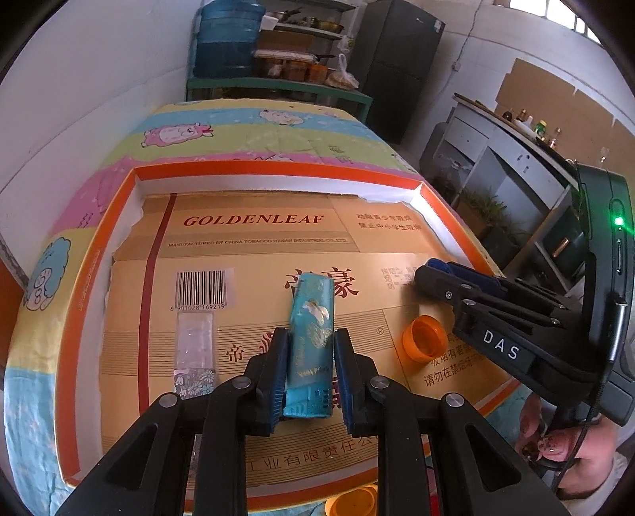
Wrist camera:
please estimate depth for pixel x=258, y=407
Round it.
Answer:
7 centimeters
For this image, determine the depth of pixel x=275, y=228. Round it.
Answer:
18 centimeters
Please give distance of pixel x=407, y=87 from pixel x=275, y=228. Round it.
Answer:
228 centimeters
